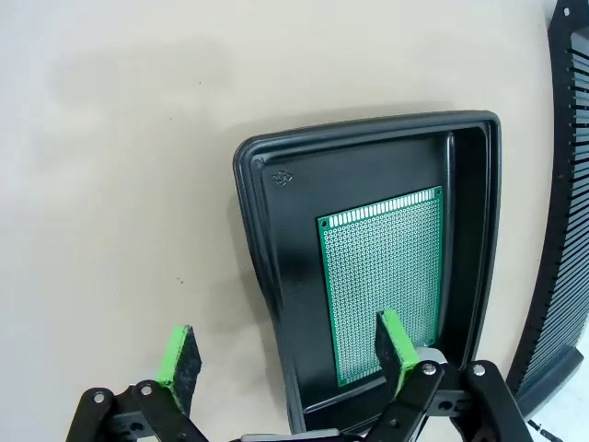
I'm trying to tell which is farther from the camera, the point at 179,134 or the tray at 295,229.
The tray at 295,229, it's more distant.

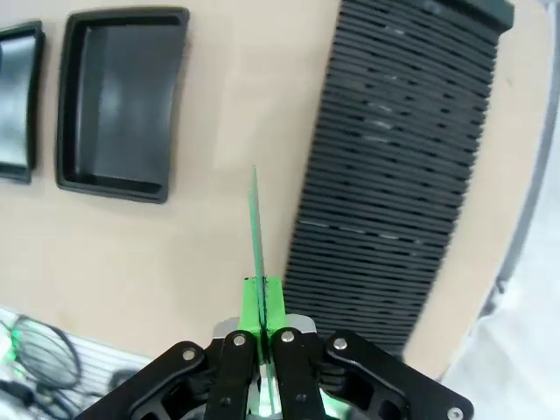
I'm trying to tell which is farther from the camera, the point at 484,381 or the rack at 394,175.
The point at 484,381, it's more distant.

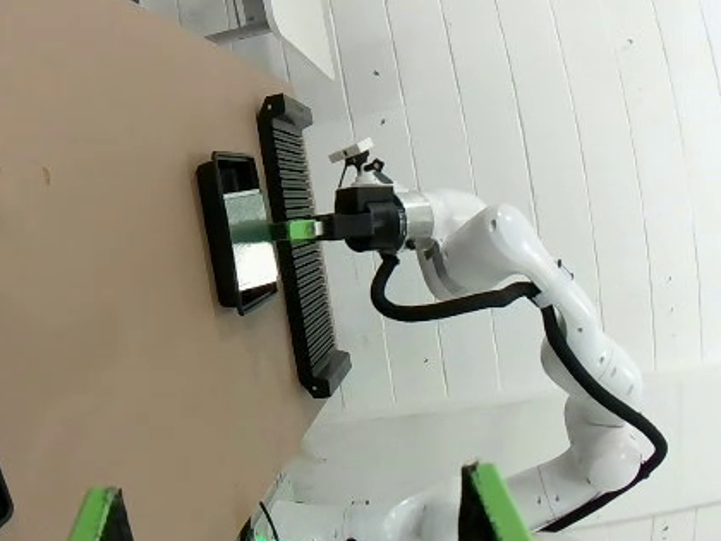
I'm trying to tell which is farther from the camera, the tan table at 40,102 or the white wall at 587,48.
The white wall, it's more distant.

